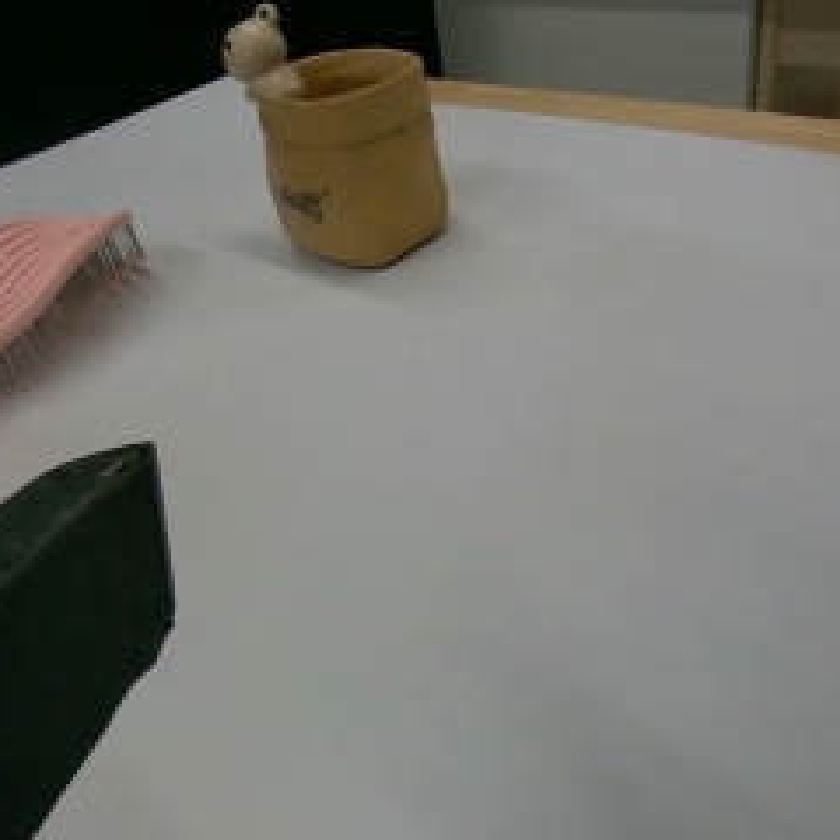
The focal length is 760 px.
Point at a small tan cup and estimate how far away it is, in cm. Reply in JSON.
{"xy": [355, 183], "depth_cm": 32.1}
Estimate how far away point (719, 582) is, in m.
0.19
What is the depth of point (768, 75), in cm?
137.9
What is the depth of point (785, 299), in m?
0.28
